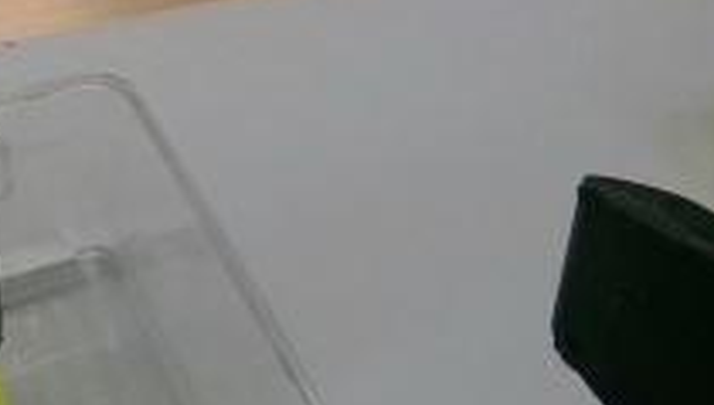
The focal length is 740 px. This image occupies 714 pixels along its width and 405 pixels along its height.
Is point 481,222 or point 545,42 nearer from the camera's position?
point 481,222

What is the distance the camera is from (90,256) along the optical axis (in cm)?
24.3

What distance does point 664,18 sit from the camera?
0.452 metres

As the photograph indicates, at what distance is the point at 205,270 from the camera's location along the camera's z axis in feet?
0.607

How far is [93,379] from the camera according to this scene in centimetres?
21.5

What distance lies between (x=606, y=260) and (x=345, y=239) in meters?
0.185

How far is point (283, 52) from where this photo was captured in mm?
348

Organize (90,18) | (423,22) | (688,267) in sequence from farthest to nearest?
(423,22) > (90,18) > (688,267)

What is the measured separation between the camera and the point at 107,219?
0.256 metres

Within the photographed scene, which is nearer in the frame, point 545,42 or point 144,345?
point 144,345

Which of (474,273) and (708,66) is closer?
(474,273)

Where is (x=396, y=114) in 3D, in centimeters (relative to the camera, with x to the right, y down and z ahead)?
(1.5, -3.8, 33.9)

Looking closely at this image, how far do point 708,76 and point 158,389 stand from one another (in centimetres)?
33.7

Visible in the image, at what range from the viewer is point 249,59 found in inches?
13.33

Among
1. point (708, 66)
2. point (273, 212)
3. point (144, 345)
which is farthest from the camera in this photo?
point (708, 66)

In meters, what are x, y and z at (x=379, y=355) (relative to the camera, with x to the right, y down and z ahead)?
(0.007, 0.052, 0.251)

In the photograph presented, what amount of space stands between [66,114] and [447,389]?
0.491 ft

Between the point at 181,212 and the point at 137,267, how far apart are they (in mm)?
69

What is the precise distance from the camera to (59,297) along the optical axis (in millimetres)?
230

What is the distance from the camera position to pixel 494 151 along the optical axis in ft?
1.110

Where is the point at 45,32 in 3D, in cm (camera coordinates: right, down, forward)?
(-15.2, -8.4, 35.2)

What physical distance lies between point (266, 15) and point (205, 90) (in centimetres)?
6.5

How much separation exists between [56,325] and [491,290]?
0.157 meters
